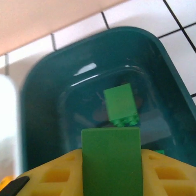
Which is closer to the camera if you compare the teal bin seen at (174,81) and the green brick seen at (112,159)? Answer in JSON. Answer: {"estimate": "green brick"}
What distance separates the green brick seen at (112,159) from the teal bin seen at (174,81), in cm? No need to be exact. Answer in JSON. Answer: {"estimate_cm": 10}
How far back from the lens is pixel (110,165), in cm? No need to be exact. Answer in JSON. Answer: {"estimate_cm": 8}
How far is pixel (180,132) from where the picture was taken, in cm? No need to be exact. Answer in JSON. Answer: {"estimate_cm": 16}
